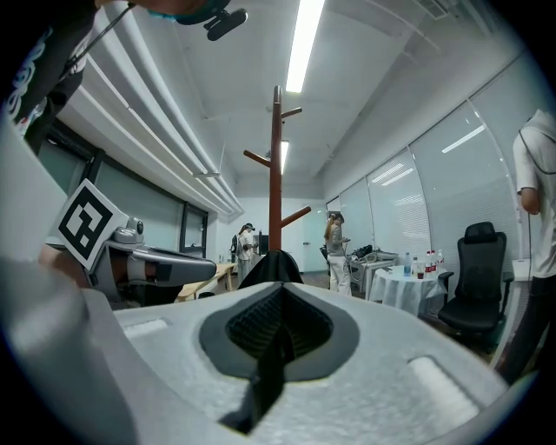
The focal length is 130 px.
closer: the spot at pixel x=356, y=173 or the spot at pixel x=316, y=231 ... The spot at pixel x=356, y=173
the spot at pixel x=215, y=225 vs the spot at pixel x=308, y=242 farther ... The spot at pixel x=308, y=242
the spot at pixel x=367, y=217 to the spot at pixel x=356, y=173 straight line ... 3.6 ft
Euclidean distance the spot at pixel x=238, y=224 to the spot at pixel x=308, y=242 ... 7.9 ft
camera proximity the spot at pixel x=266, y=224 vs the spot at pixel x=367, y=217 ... The spot at pixel x=367, y=217
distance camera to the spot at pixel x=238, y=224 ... 13.9 ft
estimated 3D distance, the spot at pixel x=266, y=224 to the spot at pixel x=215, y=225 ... 5.4 ft
